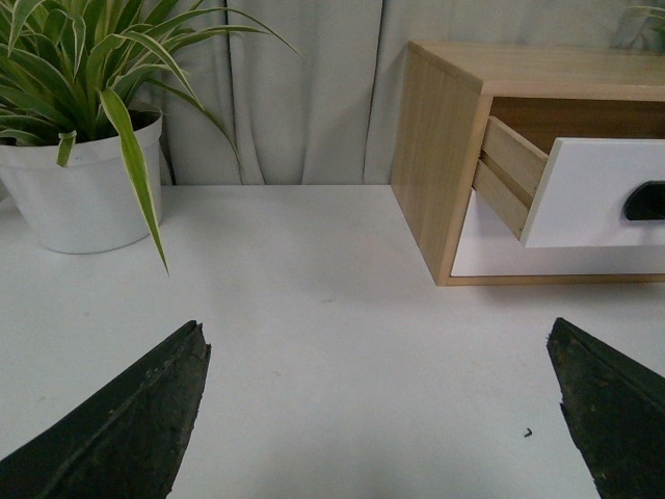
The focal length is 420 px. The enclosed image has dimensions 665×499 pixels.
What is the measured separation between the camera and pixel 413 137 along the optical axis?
51.4 centimetres

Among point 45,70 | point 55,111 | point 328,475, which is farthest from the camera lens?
point 55,111

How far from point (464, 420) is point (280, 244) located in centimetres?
28.9

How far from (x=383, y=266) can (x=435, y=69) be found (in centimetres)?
21.6

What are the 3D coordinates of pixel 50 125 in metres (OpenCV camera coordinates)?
(-0.264, -0.122, 0.384)

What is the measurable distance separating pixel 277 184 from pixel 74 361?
15.09 inches

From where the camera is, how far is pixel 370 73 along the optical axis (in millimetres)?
539

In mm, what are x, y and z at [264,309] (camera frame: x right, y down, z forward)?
(-66, 52, 402)

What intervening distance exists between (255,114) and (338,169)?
14.4cm

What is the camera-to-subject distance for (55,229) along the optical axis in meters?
0.44

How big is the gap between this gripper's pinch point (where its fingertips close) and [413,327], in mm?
296

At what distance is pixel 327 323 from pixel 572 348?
1.008ft

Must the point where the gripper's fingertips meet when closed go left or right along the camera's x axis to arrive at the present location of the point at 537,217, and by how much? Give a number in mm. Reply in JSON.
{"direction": "right", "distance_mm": 128}

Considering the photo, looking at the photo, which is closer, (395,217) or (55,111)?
(55,111)

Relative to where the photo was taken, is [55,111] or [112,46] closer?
[112,46]

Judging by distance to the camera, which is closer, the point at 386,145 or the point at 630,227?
the point at 630,227

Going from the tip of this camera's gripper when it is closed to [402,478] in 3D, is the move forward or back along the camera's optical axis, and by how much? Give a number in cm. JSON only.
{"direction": "forward", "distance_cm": 16.4}

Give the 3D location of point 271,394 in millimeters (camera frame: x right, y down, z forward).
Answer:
(-47, 107, 318)

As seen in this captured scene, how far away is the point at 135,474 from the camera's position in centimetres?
7.1

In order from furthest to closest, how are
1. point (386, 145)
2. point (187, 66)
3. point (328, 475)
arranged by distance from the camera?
point (386, 145)
point (187, 66)
point (328, 475)

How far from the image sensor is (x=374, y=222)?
1.831ft

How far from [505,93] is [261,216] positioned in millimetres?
341

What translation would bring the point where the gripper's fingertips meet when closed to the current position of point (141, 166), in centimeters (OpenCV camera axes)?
(-13.2, -7.5, 16.2)

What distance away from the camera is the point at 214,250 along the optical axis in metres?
0.49

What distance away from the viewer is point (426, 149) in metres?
0.47

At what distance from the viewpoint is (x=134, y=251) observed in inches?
18.80

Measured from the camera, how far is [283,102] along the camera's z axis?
555 mm
